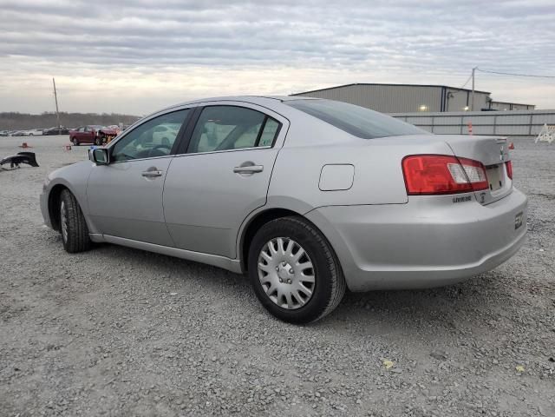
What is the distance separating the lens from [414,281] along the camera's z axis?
2633 millimetres

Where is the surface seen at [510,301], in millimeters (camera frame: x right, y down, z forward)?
(1731, 687, 3400)

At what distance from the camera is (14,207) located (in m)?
7.66

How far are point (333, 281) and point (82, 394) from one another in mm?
1505

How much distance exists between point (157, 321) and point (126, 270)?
1226 millimetres

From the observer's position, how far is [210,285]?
3850 millimetres

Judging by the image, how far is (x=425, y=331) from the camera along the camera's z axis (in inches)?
117

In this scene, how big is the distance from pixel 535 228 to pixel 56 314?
5.12m

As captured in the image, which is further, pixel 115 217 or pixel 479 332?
pixel 115 217

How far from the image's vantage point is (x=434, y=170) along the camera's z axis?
2.54 m

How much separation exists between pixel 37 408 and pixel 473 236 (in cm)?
242

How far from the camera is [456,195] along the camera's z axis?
2.56m

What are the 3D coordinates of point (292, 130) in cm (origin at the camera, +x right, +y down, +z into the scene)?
(10, -52, 309)

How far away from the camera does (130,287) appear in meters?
3.81

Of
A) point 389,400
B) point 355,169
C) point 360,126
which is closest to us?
point 389,400

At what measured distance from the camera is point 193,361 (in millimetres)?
2643

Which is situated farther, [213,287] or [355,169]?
[213,287]

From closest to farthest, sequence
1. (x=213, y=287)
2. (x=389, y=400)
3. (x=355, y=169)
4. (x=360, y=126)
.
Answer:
1. (x=389, y=400)
2. (x=355, y=169)
3. (x=360, y=126)
4. (x=213, y=287)

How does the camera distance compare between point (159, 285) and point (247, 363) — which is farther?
point (159, 285)

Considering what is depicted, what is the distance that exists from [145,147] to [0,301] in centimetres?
167

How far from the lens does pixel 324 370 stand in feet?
8.36

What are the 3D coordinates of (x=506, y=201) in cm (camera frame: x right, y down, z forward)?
(149, -5, 297)

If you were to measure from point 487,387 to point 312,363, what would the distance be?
0.92 m
